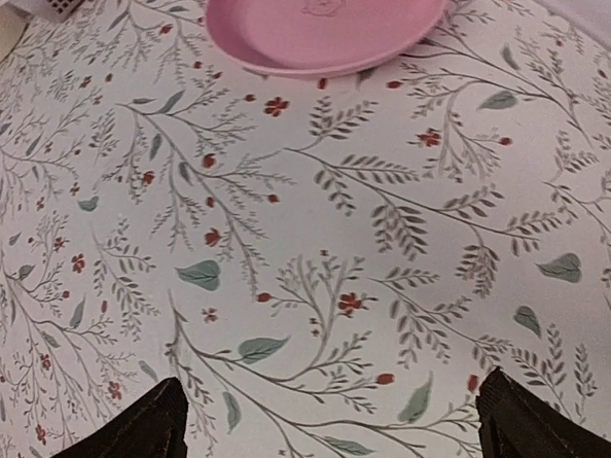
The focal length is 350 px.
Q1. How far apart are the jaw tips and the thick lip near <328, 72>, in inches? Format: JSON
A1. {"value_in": 7.3}

